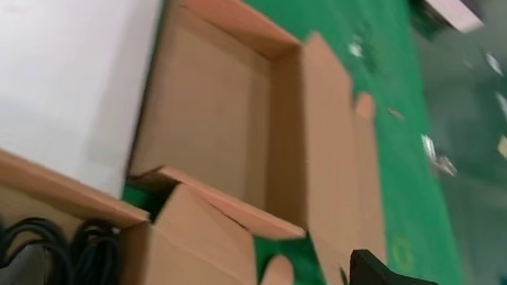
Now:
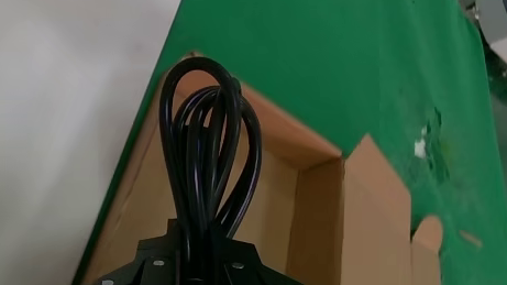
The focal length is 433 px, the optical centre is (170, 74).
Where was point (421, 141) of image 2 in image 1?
[355, 44]
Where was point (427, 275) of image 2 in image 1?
[365, 134]
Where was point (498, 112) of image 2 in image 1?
[425, 48]
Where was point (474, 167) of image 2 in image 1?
[397, 65]
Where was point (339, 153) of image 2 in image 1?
[298, 41]
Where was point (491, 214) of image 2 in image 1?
[409, 97]
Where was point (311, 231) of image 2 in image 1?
[283, 97]
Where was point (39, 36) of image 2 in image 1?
out of view
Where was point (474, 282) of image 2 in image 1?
[398, 141]
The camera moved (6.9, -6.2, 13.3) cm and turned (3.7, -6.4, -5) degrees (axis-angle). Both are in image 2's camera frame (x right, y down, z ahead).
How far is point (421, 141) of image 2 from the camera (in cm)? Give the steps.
Same point in image 1: (355, 44)
Lens distortion: small
Corrected for the turn = (355, 44) rotated by (-3.7, 6.4, 5) degrees = (416, 90)
Parallax in y = 90 − 141 = -51 px
Pixels from centre = 90 − 74 = 16 px
Depth = (focal length × move down − pixels from centre × move ahead) ÷ parallax = (433 × (-6.2) − 16 × 13.3) ÷ (-51) = (-2684.6 − 212.8) ÷ (-51) = -2897.4 ÷ (-51) = 56.8 cm
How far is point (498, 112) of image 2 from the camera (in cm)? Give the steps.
Same point in image 1: (425, 48)
Lens distortion: too large to triangulate
Depth ≈ 260.0 cm
